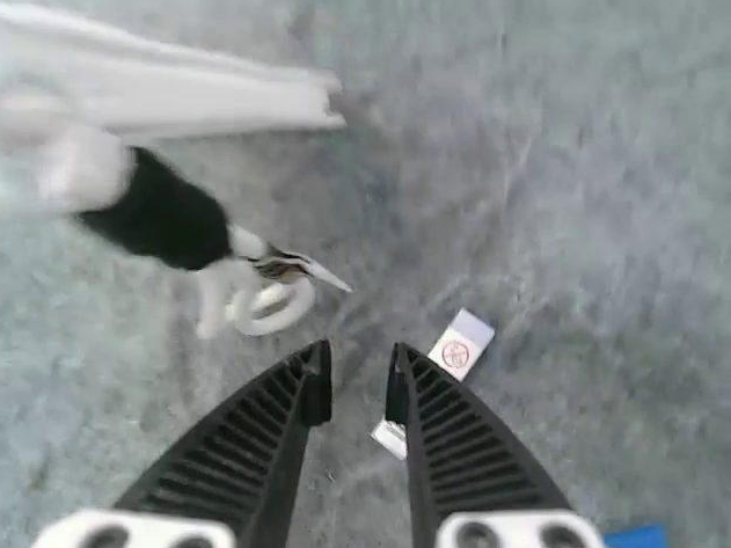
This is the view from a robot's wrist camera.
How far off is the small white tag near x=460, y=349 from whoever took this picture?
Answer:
About 20.2 centimetres
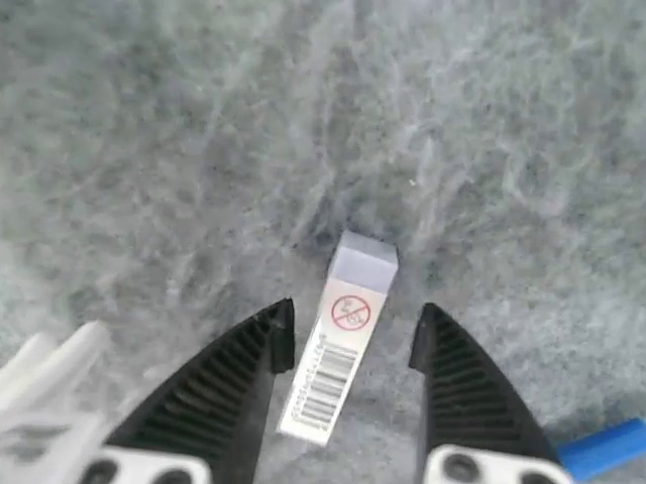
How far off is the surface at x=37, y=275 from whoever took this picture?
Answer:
About 14.4 centimetres
